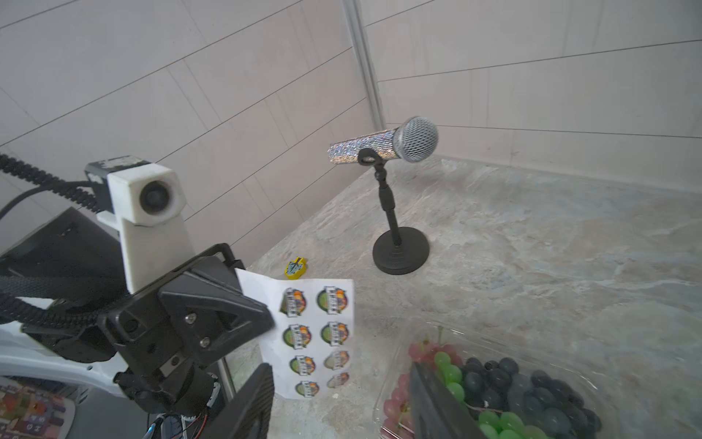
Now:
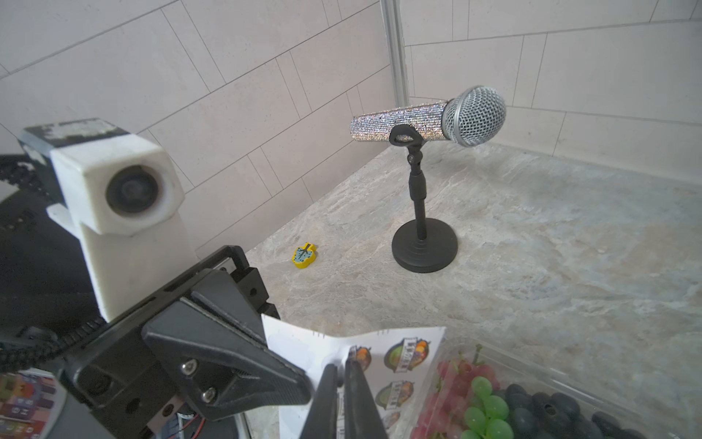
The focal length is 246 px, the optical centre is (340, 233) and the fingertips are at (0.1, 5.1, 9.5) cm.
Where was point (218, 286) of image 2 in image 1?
[210, 264]
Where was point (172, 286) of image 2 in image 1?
[178, 269]
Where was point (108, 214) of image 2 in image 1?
[140, 211]
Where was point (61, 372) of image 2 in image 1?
[105, 320]
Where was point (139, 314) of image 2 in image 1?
[155, 284]
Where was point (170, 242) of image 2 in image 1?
[175, 238]
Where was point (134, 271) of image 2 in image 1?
[151, 255]
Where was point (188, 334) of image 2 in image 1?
[189, 291]
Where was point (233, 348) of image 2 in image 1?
[220, 296]
